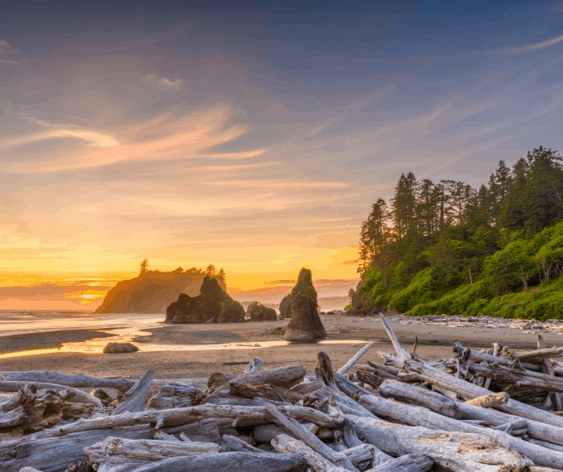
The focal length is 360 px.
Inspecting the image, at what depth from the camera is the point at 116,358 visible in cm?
1689

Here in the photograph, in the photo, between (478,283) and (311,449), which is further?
(478,283)

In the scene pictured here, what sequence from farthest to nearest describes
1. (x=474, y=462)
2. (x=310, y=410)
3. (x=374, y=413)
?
(x=374, y=413) → (x=310, y=410) → (x=474, y=462)

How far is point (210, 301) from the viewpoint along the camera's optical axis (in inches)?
2581

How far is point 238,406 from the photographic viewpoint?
14.1ft

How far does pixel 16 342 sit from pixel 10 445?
1077 inches

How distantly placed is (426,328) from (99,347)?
28.0 m

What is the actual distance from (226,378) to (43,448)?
7.88ft

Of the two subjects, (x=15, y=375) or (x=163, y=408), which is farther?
(x=15, y=375)

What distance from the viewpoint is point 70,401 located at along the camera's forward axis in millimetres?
5566

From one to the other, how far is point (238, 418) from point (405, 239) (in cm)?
7860

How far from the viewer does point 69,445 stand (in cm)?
373

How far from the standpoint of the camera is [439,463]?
3.83m

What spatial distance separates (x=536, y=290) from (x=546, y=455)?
4776 centimetres

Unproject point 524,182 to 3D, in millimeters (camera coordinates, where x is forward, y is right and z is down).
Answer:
(69438, 47473, -10433)

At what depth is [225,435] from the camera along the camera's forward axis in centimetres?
399

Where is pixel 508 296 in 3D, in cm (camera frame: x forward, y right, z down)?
(4459, 2851, 763)

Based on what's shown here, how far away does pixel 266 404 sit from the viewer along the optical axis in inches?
183

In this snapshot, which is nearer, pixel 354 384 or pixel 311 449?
pixel 311 449

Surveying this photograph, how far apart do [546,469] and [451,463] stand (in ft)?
2.73

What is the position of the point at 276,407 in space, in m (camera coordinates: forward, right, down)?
(4.31, -0.06, 2.08)

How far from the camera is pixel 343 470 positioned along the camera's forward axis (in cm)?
327

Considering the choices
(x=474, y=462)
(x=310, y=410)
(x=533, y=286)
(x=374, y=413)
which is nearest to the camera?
(x=474, y=462)
